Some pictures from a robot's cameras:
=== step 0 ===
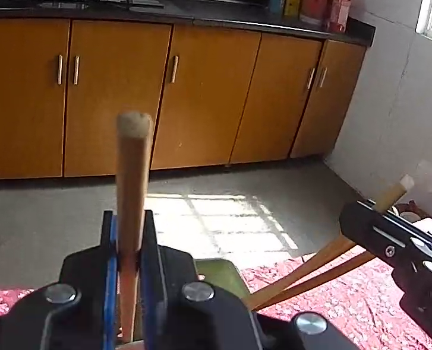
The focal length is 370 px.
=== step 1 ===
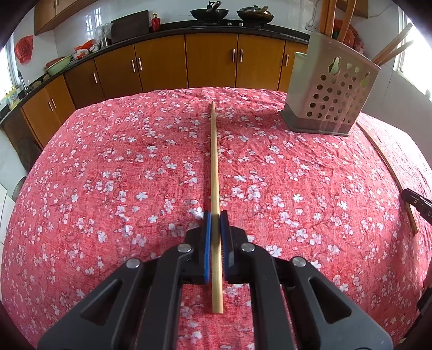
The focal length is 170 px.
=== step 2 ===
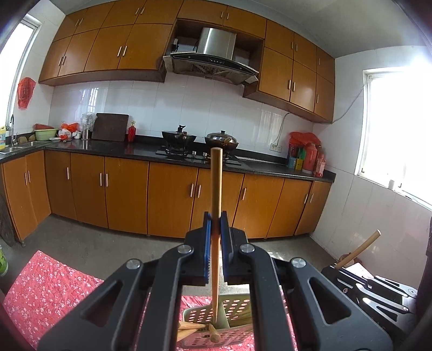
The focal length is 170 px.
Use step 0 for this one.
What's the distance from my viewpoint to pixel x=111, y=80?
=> Roughly 127 cm from the viewpoint.
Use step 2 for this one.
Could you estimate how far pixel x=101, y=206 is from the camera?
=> Approximately 117 cm.
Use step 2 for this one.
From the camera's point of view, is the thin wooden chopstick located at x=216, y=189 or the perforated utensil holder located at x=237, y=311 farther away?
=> The perforated utensil holder lies farther out.
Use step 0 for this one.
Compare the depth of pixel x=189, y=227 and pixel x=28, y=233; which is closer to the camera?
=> The closer one is pixel x=28, y=233.
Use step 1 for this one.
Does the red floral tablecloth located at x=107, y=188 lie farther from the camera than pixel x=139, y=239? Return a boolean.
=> True
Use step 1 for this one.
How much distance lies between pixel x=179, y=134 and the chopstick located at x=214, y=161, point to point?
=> Straight line: 7 cm.
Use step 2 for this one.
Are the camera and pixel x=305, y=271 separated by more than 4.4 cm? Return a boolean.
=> True
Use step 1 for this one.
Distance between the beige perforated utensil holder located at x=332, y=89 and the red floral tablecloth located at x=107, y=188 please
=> Close to 29 cm.
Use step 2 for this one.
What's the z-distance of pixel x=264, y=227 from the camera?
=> The camera is 156 cm from pixel x=264, y=227.
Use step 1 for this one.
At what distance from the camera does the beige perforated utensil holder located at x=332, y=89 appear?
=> It's roughly 15 cm from the lens.
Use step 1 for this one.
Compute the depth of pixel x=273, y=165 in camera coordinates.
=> It's 17 cm away.
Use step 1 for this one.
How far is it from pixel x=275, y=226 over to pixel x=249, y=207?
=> Straight line: 3 cm.
